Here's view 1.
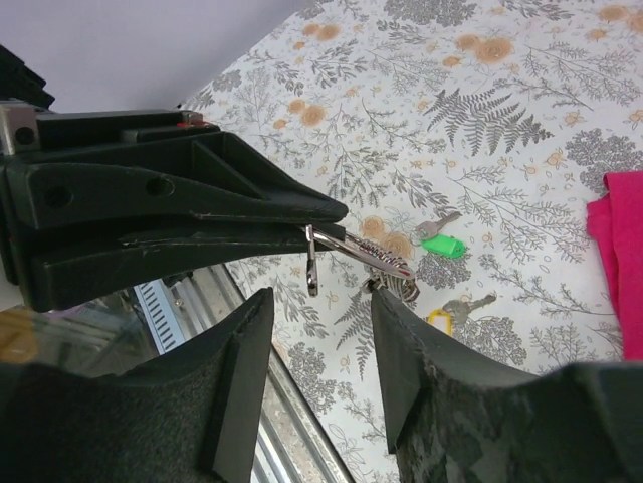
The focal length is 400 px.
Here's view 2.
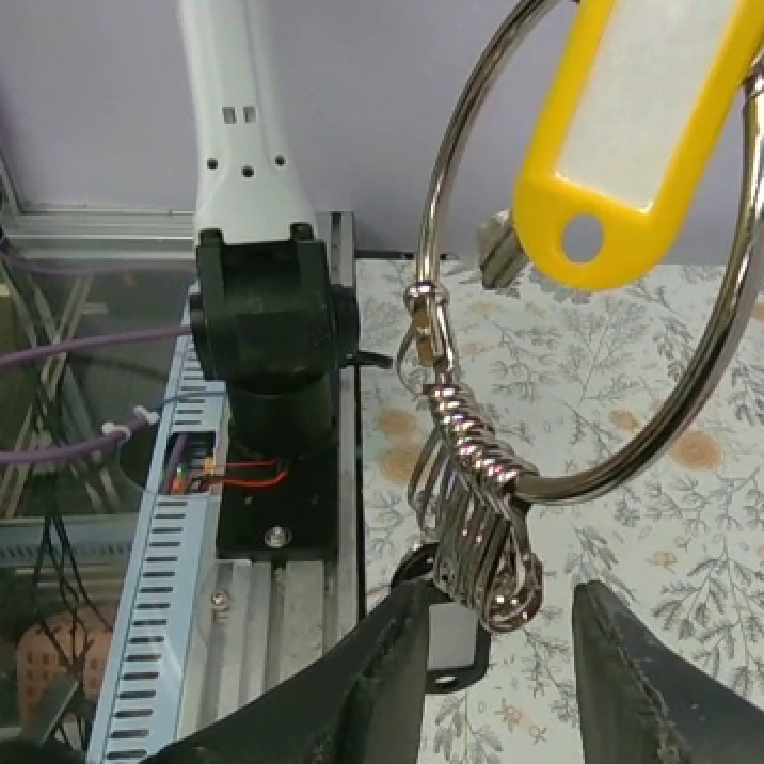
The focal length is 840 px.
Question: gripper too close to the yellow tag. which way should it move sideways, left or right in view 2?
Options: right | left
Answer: left

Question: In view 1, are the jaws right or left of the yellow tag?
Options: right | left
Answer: left

